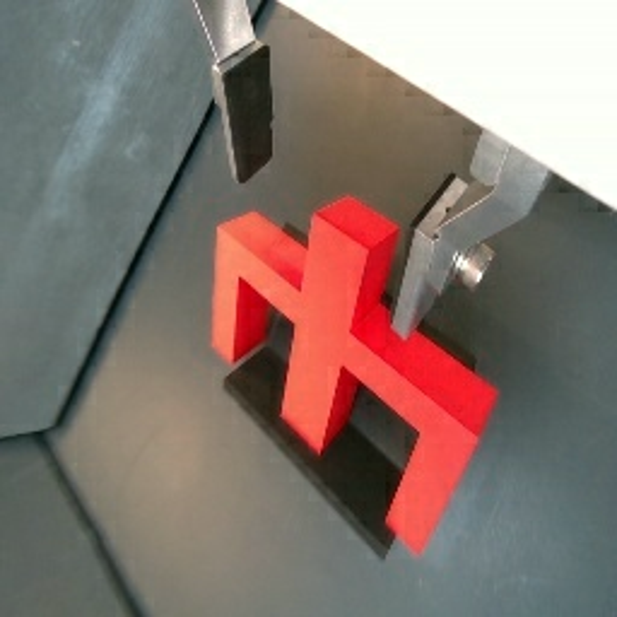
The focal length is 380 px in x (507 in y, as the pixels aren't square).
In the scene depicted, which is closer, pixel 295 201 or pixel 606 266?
pixel 606 266

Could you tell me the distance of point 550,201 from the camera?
0.220m

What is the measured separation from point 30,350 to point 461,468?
33.6cm

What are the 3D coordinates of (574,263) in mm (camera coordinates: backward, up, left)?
(-209, 19, -154)

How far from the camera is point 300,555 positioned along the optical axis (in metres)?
0.237

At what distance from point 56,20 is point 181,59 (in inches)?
3.68

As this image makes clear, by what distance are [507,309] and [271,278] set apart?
0.453 ft

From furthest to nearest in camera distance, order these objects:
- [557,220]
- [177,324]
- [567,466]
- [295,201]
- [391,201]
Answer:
[177,324] → [295,201] → [391,201] → [557,220] → [567,466]

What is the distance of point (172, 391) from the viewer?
0.296 m

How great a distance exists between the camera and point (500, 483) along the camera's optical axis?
20.4 cm

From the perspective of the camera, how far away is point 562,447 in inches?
7.73

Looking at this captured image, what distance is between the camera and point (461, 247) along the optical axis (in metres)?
0.101

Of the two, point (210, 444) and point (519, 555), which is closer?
point (519, 555)

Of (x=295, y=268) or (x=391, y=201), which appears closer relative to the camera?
(x=295, y=268)

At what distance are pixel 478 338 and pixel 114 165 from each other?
295 mm

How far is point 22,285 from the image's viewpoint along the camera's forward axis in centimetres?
30.7

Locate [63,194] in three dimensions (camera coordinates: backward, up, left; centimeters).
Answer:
(-30.6, 7.0, 19.5)

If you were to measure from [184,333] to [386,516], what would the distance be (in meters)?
0.187

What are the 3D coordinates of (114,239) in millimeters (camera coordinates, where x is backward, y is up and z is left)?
(-319, 44, 160)

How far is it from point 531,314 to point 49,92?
1.196 feet

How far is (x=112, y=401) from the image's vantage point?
31.7cm

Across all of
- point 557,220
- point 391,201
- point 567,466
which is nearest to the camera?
point 567,466

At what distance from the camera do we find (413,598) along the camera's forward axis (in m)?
0.209
